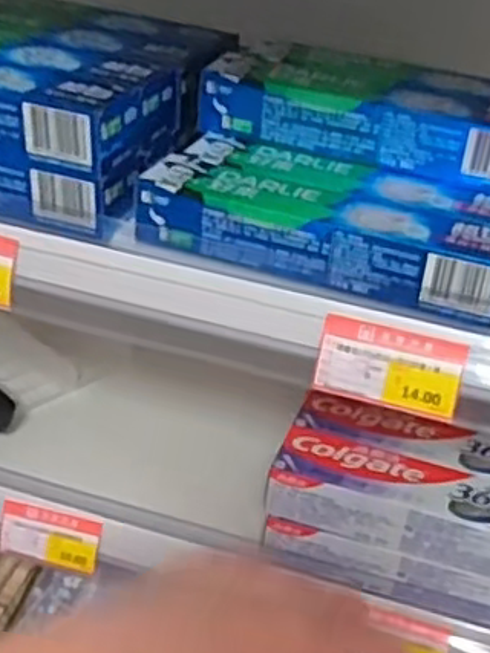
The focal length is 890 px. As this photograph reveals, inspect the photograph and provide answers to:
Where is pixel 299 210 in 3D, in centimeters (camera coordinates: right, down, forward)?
(2.6, -5.5, 43.1)

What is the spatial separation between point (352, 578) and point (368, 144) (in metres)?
0.254

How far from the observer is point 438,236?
41.8 cm

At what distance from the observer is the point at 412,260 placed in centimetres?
41.1

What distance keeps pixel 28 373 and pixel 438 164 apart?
37.1 centimetres

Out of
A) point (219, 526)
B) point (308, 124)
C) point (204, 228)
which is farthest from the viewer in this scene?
point (219, 526)

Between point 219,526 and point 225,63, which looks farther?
point 219,526

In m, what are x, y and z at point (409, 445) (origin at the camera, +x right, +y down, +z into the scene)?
(0.102, 0.075, 0.542)

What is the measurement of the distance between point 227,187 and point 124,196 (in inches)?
2.23

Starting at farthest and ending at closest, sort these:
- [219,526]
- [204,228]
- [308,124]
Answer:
[219,526]
[308,124]
[204,228]

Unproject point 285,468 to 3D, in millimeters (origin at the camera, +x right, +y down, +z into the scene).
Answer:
(24, 84, 513)

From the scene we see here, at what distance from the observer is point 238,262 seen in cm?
44.2

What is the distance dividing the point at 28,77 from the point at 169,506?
0.299 m

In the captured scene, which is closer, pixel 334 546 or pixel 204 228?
pixel 204 228

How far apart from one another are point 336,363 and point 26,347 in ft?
1.213

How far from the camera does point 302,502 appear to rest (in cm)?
51.6

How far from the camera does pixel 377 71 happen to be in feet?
1.723

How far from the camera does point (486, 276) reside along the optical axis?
1.317ft

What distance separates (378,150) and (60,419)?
314 mm

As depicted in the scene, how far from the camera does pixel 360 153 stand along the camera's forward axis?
0.487 m

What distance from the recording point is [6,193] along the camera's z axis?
465 mm

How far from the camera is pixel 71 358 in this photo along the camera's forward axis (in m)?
0.713
